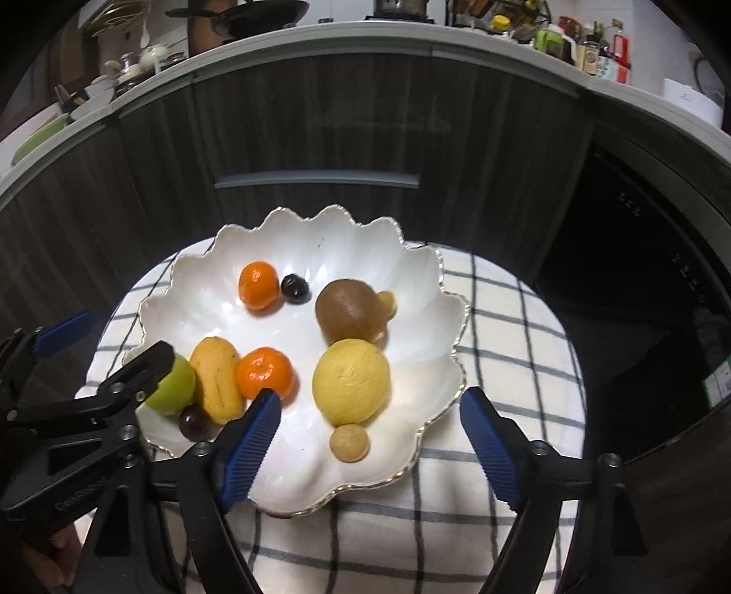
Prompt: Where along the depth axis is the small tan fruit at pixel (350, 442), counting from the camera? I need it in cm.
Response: It's roughly 17 cm from the lens.

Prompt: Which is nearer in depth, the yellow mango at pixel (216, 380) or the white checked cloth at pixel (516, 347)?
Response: The closer one is the yellow mango.

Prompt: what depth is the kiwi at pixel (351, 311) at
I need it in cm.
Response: 22 cm, roughly.

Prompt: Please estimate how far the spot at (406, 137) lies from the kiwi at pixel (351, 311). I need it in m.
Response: Looks like 0.54 m.

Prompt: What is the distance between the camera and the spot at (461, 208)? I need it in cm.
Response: 68 cm from the camera.

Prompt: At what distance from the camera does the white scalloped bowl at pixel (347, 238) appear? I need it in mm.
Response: Roughly 295 mm from the viewpoint.

